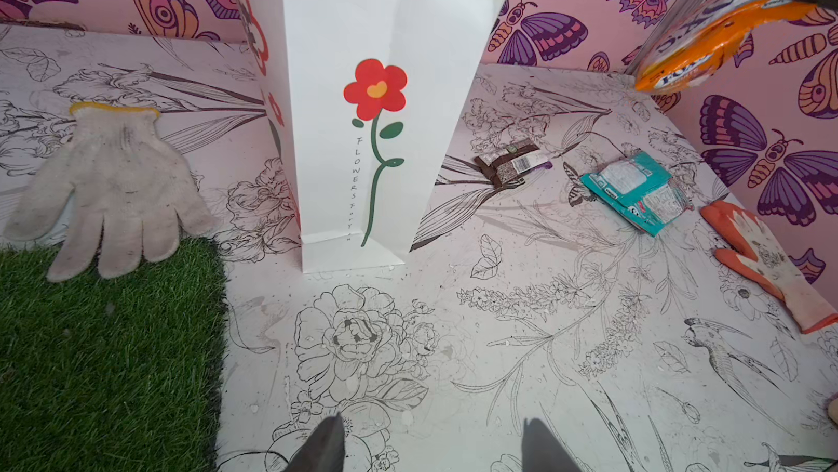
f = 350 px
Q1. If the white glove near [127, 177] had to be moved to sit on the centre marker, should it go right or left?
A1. right

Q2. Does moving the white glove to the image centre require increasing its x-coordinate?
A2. yes

